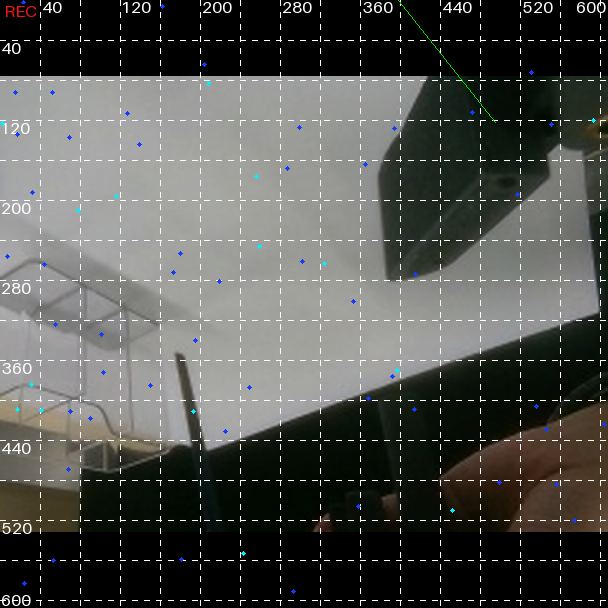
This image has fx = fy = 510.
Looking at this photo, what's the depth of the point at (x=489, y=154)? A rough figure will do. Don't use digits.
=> Sixty-five millimetres
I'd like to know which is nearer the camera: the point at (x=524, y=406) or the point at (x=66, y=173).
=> The point at (x=66, y=173)
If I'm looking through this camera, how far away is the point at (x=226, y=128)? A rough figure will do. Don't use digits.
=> Two hundred fifty-one millimetres
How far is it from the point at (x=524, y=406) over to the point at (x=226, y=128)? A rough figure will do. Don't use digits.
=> One thousand fifty-eight millimetres
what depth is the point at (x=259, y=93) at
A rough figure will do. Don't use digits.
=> Two hundred thirty-eight millimetres
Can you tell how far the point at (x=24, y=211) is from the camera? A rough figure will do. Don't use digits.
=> Two hundred sixty-one millimetres
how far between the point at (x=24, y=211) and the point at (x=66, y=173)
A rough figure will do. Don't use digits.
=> Thirty-eight millimetres
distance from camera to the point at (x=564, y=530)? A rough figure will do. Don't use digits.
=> Two hundred thirty-eight millimetres
